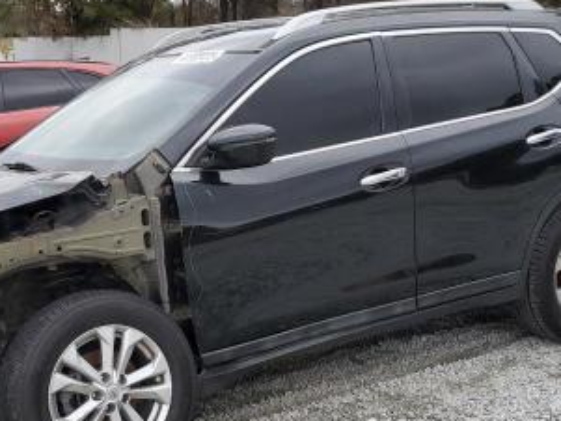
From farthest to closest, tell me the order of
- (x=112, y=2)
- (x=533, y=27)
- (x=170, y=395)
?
(x=112, y=2) > (x=533, y=27) > (x=170, y=395)

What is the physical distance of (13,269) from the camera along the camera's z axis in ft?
11.3

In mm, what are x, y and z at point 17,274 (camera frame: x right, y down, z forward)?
(-1025, 250, 3605)

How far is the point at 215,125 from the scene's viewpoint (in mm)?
3953

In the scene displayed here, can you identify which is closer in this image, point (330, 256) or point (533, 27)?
point (330, 256)

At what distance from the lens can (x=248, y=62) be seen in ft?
13.7

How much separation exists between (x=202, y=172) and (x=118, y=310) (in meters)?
0.71

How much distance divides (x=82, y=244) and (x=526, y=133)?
243cm

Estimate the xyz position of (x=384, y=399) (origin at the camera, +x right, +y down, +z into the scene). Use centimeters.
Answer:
(50, 90, 447)

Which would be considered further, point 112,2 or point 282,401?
point 112,2

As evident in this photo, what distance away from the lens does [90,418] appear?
344 centimetres

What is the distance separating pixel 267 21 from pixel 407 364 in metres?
1.90

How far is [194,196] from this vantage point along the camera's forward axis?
151 inches

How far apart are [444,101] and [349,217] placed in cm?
86

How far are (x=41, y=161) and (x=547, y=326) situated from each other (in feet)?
9.04

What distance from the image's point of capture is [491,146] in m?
4.72

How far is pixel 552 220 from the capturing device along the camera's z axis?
4.99 m

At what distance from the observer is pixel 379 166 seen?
431 cm

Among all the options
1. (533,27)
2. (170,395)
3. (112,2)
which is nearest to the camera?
(170,395)

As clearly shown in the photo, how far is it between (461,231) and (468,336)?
39.9 inches

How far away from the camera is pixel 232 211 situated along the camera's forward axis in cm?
389

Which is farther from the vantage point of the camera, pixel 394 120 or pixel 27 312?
pixel 394 120

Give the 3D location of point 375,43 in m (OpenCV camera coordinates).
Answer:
(0.44, -0.78, 4.53)
